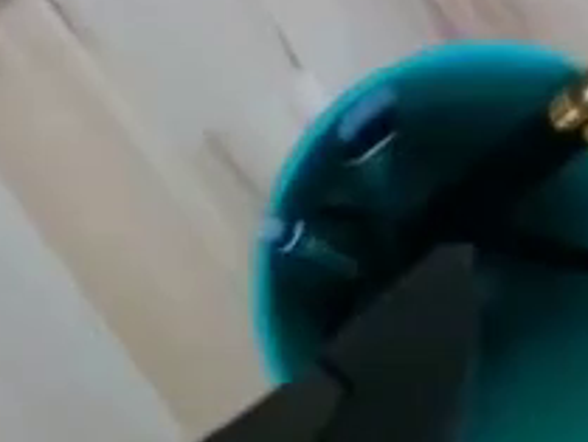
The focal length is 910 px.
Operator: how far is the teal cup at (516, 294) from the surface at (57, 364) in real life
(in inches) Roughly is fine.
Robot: roughly 5 inches
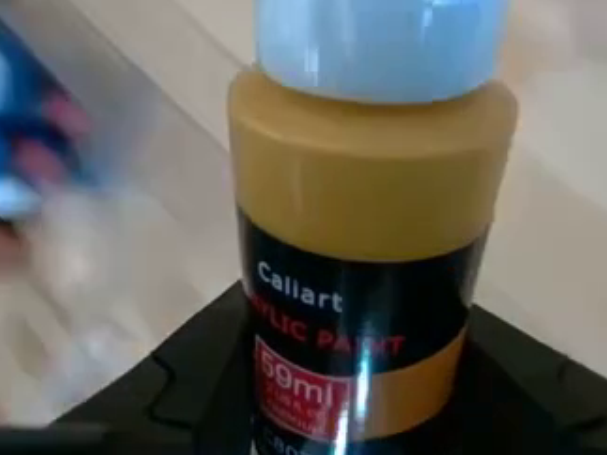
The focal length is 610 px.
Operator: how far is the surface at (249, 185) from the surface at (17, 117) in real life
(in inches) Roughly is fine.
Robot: roughly 8 inches
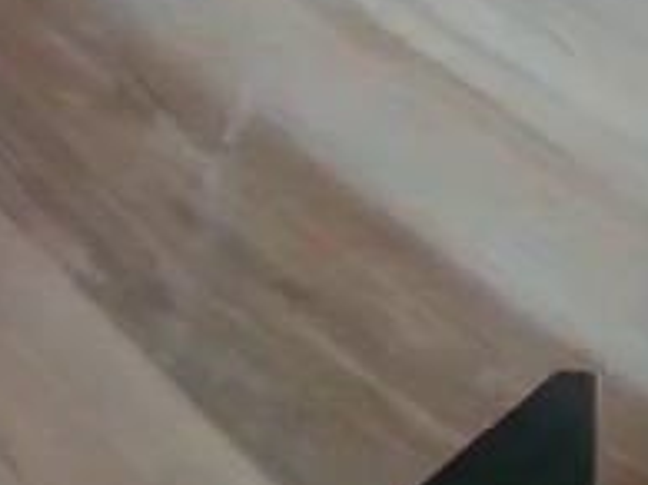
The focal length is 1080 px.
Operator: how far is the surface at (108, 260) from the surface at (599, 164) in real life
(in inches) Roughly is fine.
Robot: roughly 3 inches
